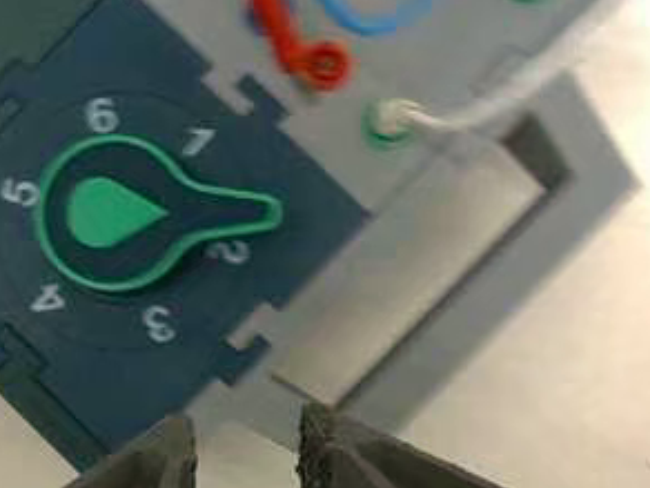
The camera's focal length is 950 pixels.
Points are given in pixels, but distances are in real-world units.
> Any idea how far the spot at (41, 286) is from the spot at (626, 36)?
about 0.231 meters
> Measured from the camera, is the spot at (232, 246) farther than the spot at (626, 36)?
no
> Using depth, how far is the spot at (611, 379) from the spot at (283, 337)?
about 0.147 meters
> what is distance of the spot at (41, 286) to the camera
about 0.259 meters
> Depth of the spot at (283, 337) from the viewer?
about 0.264 meters
> i need the depth for the spot at (473, 25)
about 0.273 meters
> So how much further back is the spot at (611, 379) than the spot at (330, 475), then?
about 0.233 meters
> Length of the straight line joining the spot at (232, 246) and the spot at (330, 475)?
about 0.146 meters
